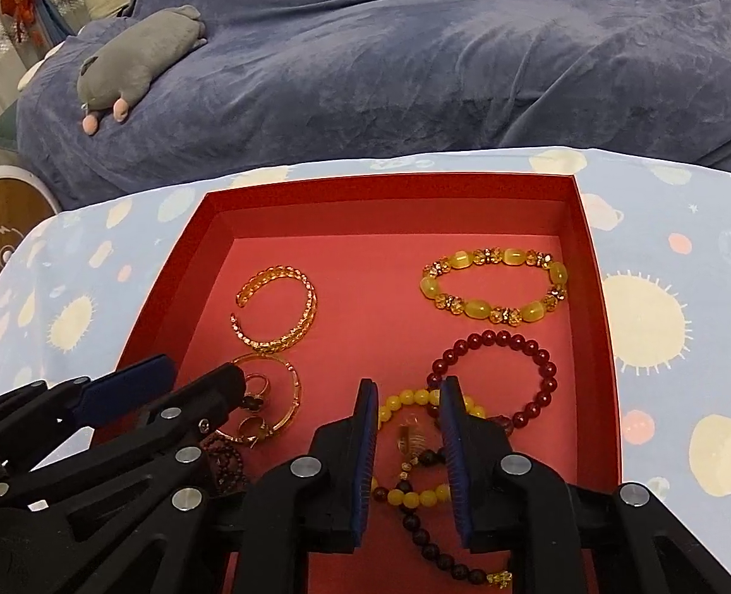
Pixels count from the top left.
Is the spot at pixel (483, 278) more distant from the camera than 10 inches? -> no
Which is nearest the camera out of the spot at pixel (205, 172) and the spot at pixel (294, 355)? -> the spot at pixel (294, 355)
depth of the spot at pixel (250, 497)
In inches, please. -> 2.7 inches
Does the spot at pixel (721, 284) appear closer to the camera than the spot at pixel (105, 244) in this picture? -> yes
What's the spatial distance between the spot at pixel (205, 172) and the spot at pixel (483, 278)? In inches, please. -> 31.0 inches
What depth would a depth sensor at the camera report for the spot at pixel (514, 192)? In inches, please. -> 8.1 inches
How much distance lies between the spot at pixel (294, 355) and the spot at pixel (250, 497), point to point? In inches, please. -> 6.1 inches
